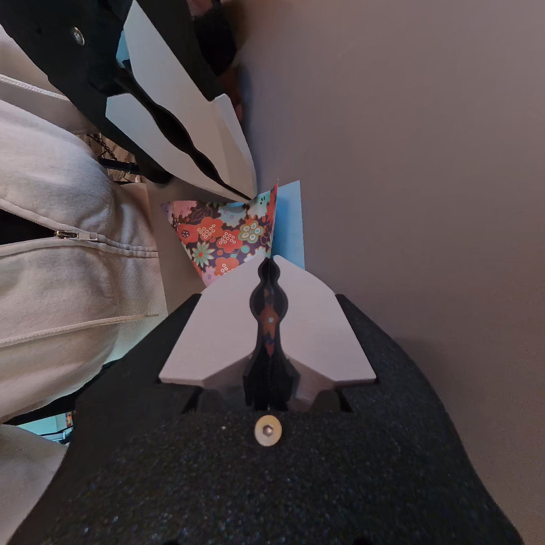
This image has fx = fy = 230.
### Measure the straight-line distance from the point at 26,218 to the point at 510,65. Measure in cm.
33.5 cm.

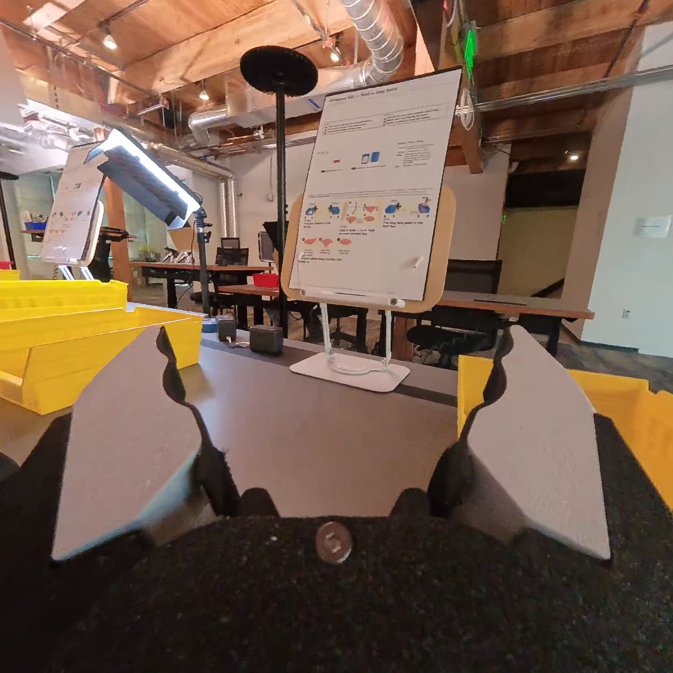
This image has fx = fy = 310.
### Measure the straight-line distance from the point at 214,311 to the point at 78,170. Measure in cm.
234.8 cm.

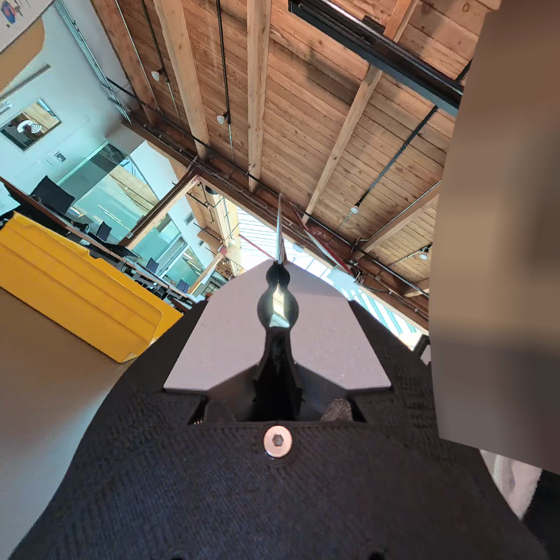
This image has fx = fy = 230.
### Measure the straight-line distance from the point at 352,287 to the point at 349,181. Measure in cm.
183.8 cm.

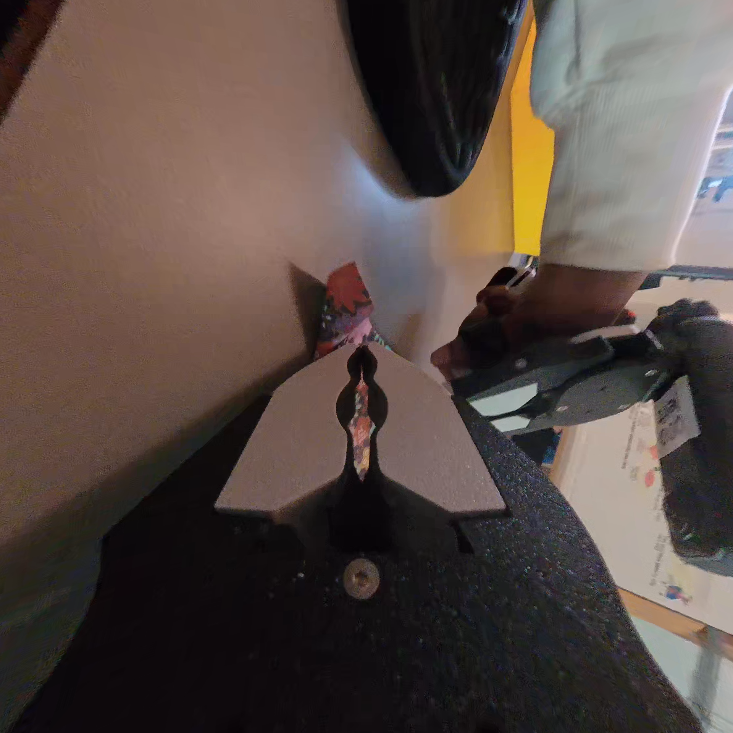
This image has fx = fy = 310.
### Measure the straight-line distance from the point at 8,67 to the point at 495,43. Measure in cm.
19.4 cm.

